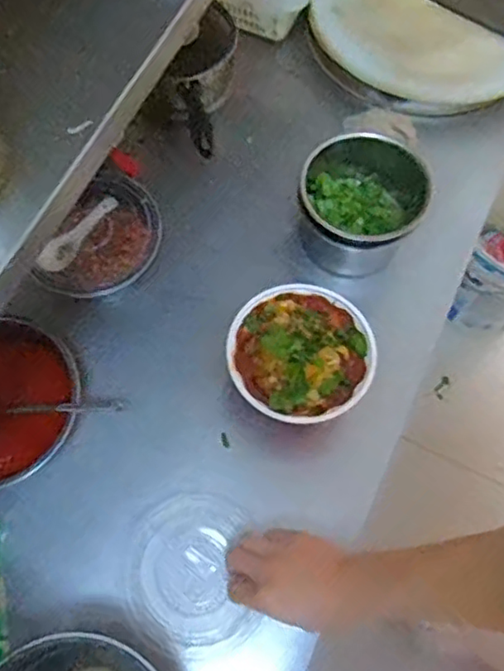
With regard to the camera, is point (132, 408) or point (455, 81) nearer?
point (132, 408)

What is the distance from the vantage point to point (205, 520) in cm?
71.4

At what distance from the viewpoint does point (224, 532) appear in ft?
2.352

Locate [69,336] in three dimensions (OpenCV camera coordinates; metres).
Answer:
(-0.223, 0.001, 0.744)

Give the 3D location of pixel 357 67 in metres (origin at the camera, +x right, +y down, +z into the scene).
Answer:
(0.146, -0.381, 0.901)

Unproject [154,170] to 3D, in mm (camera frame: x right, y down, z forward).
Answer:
(-134, -223, 835)

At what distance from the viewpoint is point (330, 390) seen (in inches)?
26.56

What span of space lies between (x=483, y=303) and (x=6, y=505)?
1.148 m

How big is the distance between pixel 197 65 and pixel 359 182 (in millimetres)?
272

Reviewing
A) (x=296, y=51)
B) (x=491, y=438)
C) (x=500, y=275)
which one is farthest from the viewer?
(x=491, y=438)

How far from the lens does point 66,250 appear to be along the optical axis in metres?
0.741

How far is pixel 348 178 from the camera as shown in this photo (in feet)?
2.704

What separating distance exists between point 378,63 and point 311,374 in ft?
1.600

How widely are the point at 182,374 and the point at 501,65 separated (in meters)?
0.610

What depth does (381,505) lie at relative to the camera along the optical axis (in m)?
1.296

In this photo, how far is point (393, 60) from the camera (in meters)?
0.890

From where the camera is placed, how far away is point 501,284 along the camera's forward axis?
1.366 metres

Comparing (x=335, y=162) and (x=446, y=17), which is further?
(x=446, y=17)

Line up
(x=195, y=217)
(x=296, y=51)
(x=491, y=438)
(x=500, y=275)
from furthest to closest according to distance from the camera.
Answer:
(x=491, y=438) → (x=500, y=275) → (x=296, y=51) → (x=195, y=217)

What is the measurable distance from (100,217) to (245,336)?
236 millimetres

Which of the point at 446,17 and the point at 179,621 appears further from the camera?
the point at 446,17

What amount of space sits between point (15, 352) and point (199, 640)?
38.2cm

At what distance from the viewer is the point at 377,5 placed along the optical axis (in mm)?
937
